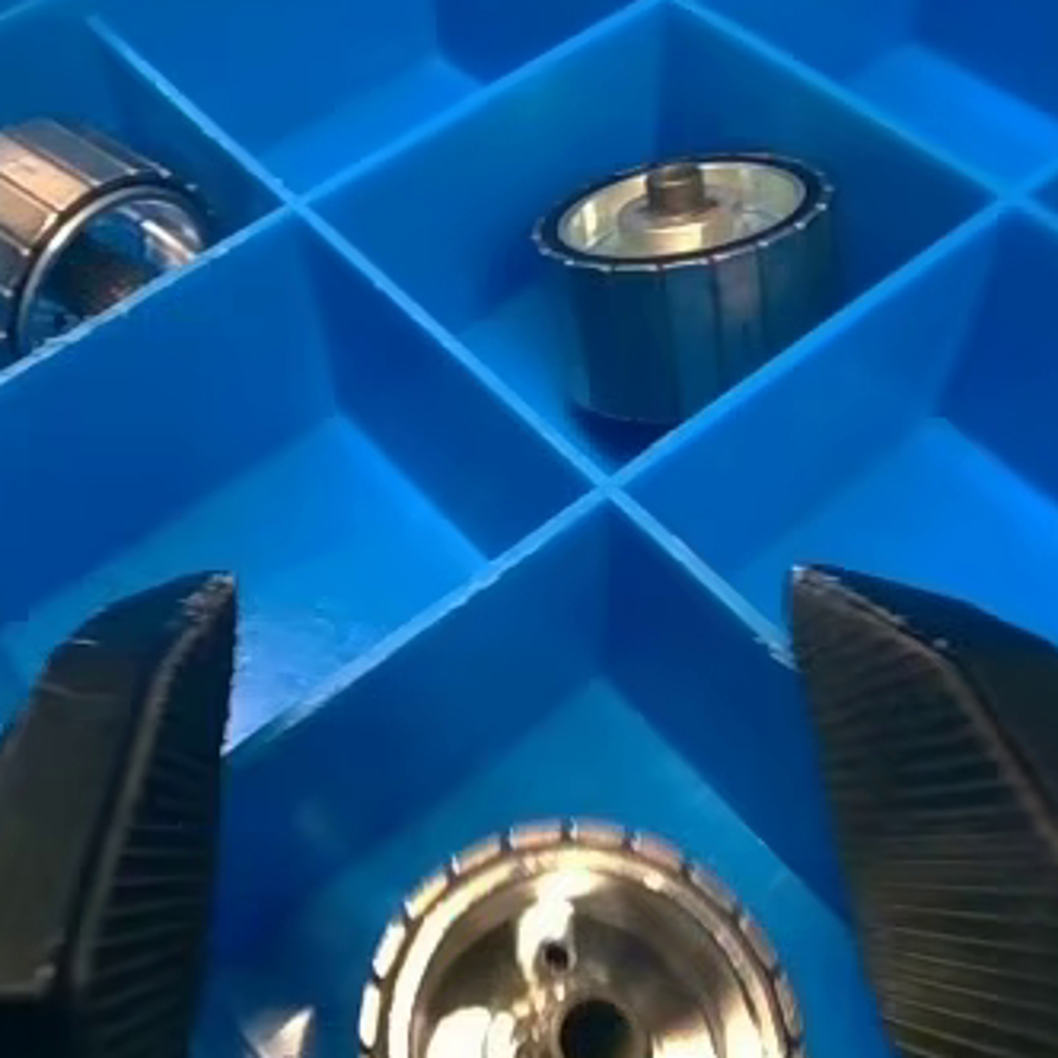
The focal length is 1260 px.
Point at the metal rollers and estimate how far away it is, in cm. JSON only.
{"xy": [581, 1040], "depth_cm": 11.0}
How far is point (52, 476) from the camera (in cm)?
14.5
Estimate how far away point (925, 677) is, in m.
0.080
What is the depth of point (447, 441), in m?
0.146
